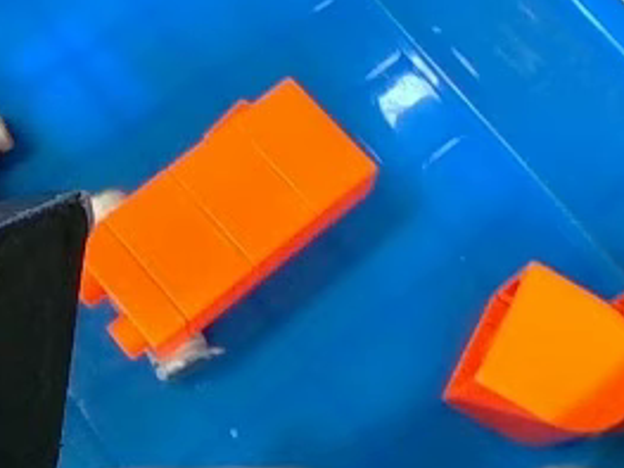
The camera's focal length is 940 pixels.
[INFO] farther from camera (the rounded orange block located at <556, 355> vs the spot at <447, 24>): The spot at <447, 24>
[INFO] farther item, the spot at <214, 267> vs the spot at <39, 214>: The spot at <214, 267>
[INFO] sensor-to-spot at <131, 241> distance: 20 centimeters
